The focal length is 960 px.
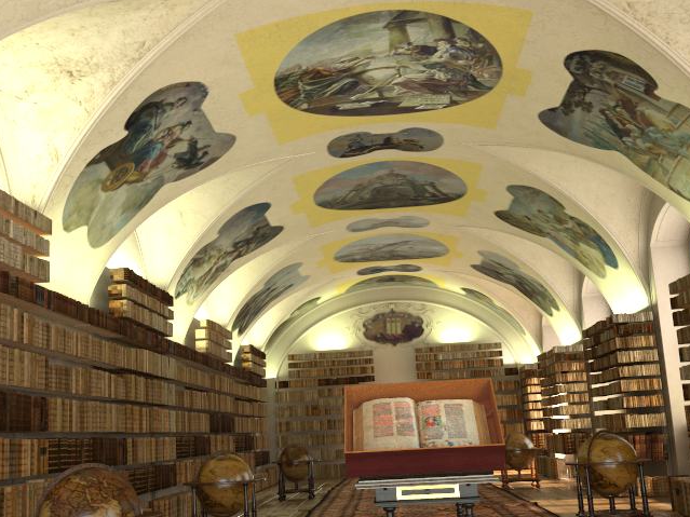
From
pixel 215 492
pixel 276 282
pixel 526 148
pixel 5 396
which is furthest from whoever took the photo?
pixel 276 282

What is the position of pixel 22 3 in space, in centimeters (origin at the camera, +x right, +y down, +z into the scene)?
(-350, -276, 1022)

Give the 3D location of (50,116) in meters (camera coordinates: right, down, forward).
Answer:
(-4.18, -2.02, 13.42)

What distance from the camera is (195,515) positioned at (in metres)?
14.4

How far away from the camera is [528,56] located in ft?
48.7

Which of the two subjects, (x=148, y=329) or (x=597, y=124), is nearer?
(x=597, y=124)

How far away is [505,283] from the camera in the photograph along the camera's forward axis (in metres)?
32.8

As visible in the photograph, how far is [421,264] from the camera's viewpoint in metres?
34.5

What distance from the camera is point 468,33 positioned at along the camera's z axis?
14.4 meters

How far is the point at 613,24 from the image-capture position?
1296 cm

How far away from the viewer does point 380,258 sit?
109 ft

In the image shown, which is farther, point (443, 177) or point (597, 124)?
point (443, 177)

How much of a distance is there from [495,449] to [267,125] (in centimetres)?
1098

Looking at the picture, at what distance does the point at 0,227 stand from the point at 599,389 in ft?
50.9

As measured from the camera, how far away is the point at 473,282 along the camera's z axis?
117 ft

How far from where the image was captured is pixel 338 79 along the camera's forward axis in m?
16.1

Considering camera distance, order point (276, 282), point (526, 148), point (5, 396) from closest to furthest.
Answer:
point (5, 396)
point (526, 148)
point (276, 282)

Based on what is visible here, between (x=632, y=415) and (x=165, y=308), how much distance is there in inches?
402

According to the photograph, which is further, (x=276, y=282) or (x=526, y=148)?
(x=276, y=282)

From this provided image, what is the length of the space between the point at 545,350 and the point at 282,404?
10.6 metres

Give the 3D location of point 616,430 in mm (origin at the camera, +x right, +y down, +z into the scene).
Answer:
(7459, 4719, 26721)

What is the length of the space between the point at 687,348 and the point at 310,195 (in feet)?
32.9

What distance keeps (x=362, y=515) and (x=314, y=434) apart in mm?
18779
